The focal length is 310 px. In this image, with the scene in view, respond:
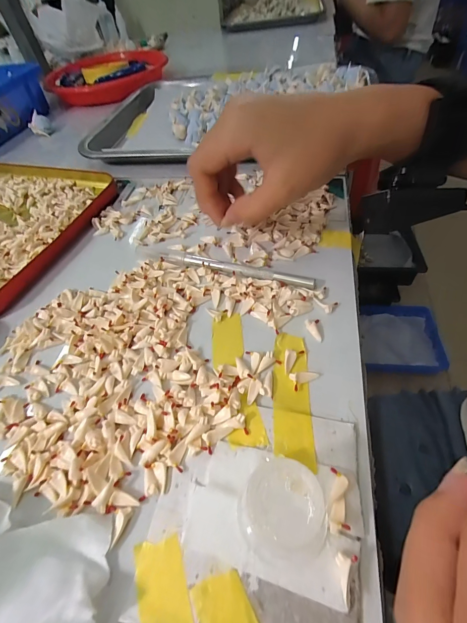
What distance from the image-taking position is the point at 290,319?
0.205 m

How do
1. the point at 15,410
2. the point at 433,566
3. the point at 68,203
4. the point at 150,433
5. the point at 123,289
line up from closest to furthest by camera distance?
1. the point at 433,566
2. the point at 150,433
3. the point at 15,410
4. the point at 123,289
5. the point at 68,203

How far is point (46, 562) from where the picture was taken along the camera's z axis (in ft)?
0.433

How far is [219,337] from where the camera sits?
0.672 feet

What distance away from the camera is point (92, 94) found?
508mm

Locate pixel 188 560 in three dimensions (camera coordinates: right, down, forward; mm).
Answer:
(-19, 105, 130)

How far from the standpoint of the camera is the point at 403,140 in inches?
7.46

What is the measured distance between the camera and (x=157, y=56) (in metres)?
0.574

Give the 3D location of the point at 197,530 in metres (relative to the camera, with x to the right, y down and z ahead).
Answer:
(-0.016, 0.098, 0.136)

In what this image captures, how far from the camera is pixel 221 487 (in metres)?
0.144

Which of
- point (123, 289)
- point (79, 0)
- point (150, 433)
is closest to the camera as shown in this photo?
point (150, 433)

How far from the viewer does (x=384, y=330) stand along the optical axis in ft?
3.437

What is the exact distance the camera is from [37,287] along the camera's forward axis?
0.258m

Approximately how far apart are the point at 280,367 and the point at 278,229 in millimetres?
129

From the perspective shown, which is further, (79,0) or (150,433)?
(79,0)

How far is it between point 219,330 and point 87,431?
96 mm

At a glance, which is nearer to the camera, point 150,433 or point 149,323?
point 150,433

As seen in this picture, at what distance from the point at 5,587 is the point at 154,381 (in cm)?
10.5

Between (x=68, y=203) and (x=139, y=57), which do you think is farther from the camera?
(x=139, y=57)

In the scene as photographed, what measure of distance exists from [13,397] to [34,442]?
1.50 inches

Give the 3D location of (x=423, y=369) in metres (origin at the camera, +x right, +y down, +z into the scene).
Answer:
(0.573, 0.176, 0.928)

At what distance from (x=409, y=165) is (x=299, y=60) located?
79.7 centimetres

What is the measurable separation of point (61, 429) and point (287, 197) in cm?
19.1
